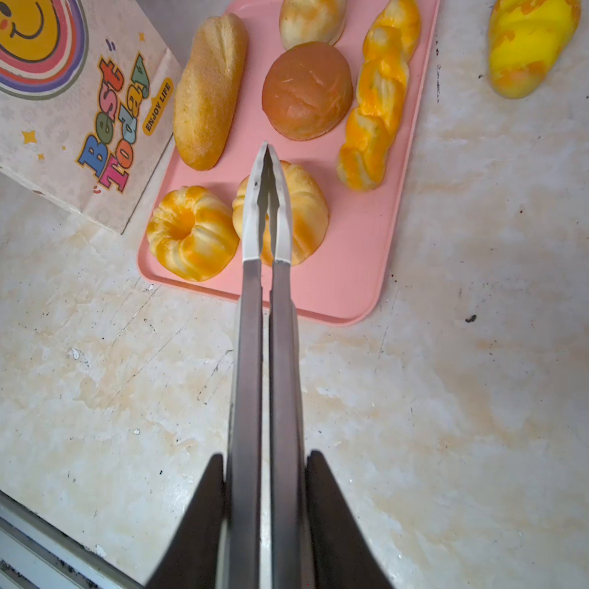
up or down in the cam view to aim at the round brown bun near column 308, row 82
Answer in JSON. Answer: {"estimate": "up"}
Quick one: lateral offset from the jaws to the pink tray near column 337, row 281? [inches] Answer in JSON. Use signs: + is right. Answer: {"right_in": 2.9}
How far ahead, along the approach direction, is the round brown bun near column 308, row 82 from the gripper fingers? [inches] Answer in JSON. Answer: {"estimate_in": 11.8}
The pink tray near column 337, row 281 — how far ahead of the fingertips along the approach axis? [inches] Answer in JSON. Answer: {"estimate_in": 8.1}
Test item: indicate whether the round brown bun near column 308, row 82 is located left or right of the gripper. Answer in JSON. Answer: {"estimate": "right"}
